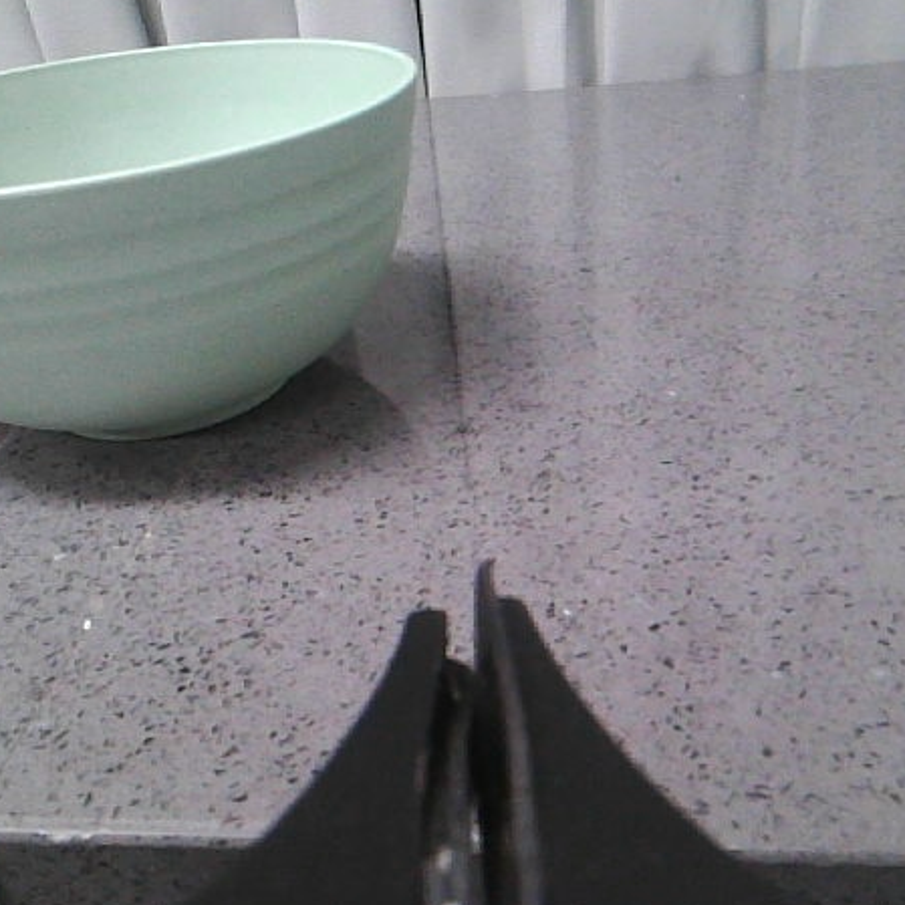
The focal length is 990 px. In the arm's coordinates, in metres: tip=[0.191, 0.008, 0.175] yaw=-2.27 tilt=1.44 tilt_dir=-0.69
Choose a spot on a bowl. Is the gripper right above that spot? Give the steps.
Bowl: at (115, 232)
Where the gripper would land: below the picture
Gap right in the picture ~ -0.079 m
Gap up in the picture ~ 0.136 m
Picture right, in the arm's axes = (cos(yaw), sin(yaw)) = (cos(-2.27), sin(-2.27)) = (-0.644, -0.765)
Picture up, in the arm's axes = (-sin(yaw), cos(yaw)) = (0.765, -0.644)
Move = gap right * picture right + gap up * picture up = -0.079 * (-0.644, -0.765) + 0.136 * (0.765, -0.644) = (0.155, -0.027) m
Goal = tip + move = (0.191, 0.008) + (0.155, -0.027) = (0.346, -0.019) m
Distance to move = sqrt(0.155**2 + (-0.027)**2) = 0.157 m
Lined up (within 0.02 m)? 0.157 >= 0.02, so no
